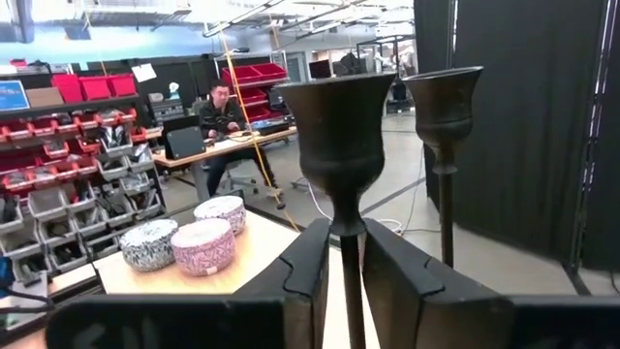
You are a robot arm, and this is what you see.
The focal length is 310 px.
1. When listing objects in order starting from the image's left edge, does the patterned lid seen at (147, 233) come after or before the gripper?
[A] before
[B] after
[A] before
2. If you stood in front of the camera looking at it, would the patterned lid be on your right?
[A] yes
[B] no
[A] yes
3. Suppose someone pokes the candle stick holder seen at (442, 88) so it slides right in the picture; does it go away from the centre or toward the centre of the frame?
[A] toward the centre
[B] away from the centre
[B] away from the centre
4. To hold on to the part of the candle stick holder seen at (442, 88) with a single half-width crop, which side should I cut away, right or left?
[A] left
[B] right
[A] left
